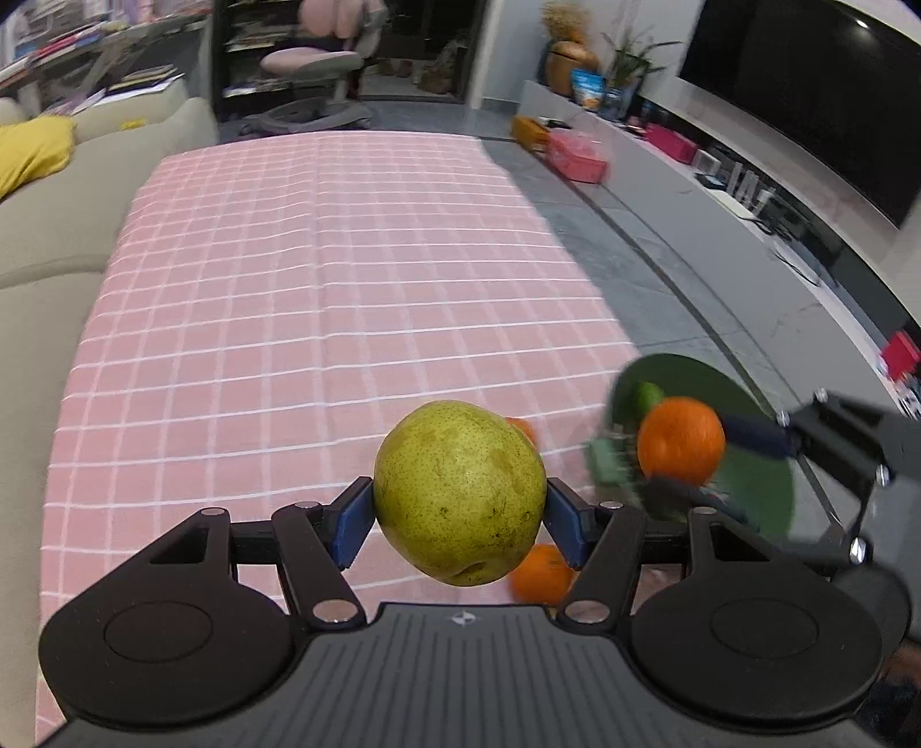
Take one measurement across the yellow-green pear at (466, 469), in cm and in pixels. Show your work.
Physical size ≈ 5.6 cm
Edges: (425, 574), (490, 411)
Size in pixels = √((490 − 425)² + (574 − 411)²) = 175 px
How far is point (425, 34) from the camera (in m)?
2.860
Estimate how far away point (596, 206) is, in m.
1.705
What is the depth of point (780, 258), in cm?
113.9
